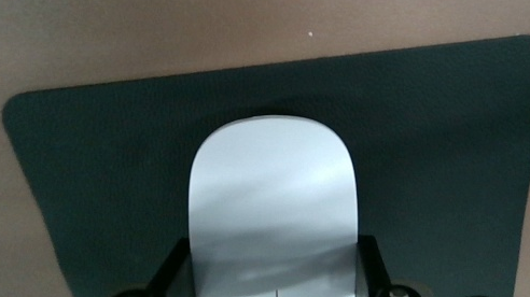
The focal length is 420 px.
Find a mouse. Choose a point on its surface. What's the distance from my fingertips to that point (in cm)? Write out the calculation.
Where the fingertips would meet: pixel (277, 255), depth ~ 16.4 cm
Mouse: pixel (275, 211), depth ~ 14.5 cm
Ahead = object depth - fingertip depth = 14.5 - 16.4 = -1.9 cm
Right of the fingertips ~ 0.0 cm
Down from the fingertips ~ -2.3 cm
Total distance = sqrt(ahead**2 + right**2 + down**2) = sqrt((-1.9)**2 + 0.0**2 + (-2.3)**2) = 3.0 cm
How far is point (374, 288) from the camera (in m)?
0.120
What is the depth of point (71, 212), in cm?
16.9
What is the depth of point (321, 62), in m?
0.156
